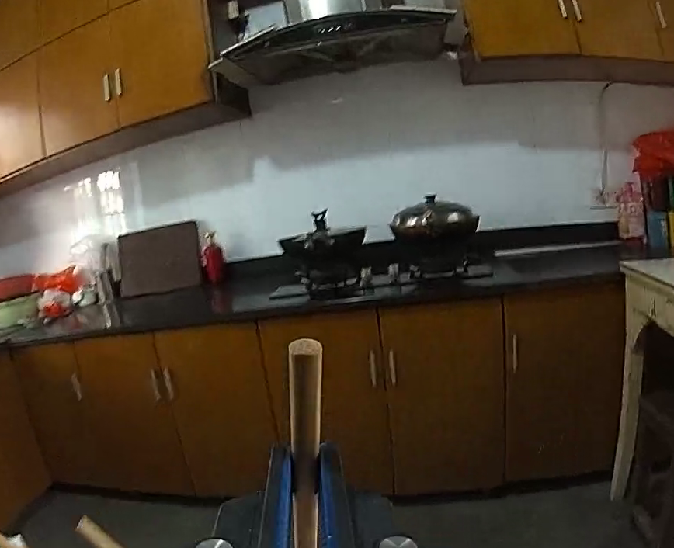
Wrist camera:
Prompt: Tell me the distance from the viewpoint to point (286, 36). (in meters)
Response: The depth is 1.459m.

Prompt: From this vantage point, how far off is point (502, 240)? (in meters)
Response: The depth is 1.882m.

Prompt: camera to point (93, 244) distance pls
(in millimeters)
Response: About 2113mm from the camera.

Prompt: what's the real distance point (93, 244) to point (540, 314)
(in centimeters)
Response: 195.9cm

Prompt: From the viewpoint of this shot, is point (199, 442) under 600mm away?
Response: Nope

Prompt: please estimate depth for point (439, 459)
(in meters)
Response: 1.493m.

